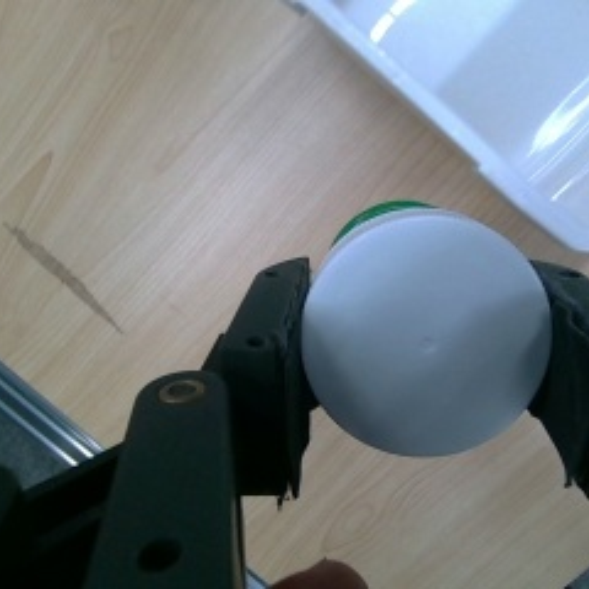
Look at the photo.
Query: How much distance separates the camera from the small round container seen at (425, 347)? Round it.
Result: 0.09 meters
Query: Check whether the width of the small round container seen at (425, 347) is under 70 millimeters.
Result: yes
